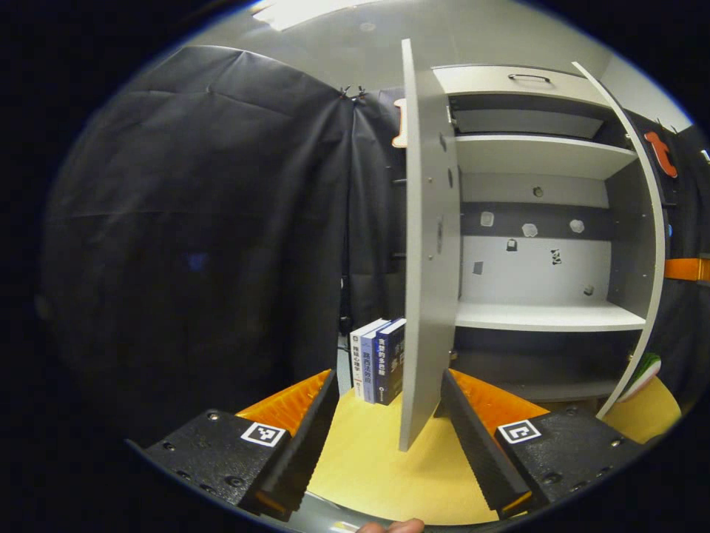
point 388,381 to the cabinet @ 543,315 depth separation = 14.5 centimeters
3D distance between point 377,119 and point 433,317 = 97.8 centimeters
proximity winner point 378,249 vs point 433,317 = Point 433,317
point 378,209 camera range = 84.9 centimeters
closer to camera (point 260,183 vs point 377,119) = Point 260,183
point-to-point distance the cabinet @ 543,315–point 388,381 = 42.9 centimeters
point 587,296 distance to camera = 45.3 centimeters
